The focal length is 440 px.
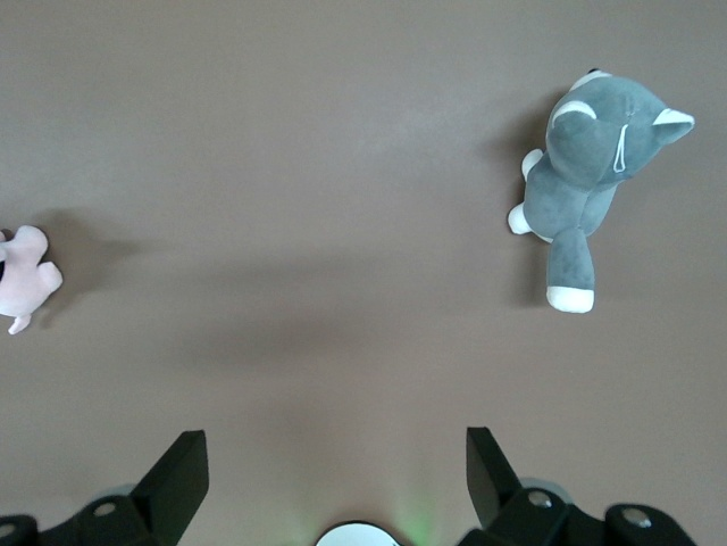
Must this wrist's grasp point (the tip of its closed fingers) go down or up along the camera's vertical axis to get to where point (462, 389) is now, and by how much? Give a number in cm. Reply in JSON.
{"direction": "down", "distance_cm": 11.1}

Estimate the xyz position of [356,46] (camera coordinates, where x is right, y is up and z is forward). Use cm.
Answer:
(-1.3, 29.3, 56.0)

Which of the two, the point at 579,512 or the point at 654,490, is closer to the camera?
the point at 579,512

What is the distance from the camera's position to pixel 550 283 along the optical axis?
52.1cm

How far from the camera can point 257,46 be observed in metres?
0.562

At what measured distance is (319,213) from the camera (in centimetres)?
60.3

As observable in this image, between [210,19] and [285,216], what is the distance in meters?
0.265

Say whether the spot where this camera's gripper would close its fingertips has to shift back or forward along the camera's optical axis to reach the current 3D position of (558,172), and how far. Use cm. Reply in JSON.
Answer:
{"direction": "forward", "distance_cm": 33.3}

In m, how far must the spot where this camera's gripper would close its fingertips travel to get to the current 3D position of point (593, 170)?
0.427

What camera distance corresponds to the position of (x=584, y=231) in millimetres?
524

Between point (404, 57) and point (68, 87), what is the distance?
443mm

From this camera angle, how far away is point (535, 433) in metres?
0.667

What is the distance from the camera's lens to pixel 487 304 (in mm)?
626

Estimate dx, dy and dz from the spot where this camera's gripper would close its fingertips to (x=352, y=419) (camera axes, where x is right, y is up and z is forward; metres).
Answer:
(-0.009, -0.158, 0.501)

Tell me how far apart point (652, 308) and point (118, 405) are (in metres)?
0.803

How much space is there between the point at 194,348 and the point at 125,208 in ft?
0.720

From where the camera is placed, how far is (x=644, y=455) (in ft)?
2.206

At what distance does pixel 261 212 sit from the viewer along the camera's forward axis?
60.4 cm

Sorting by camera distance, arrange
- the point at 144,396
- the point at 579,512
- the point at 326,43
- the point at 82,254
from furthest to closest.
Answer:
the point at 144,396 > the point at 82,254 > the point at 326,43 > the point at 579,512

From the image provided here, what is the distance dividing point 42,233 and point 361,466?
1.871 feet

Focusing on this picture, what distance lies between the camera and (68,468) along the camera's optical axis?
687mm

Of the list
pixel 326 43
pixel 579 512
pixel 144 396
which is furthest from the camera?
pixel 144 396

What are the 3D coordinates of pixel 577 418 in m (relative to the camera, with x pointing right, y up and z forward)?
(0.320, -0.217, 0.661)

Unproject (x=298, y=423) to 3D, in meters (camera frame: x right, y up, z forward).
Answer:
(-0.103, -0.226, 0.667)

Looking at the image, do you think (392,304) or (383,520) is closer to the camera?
(392,304)

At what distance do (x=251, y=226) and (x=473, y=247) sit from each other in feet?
1.011
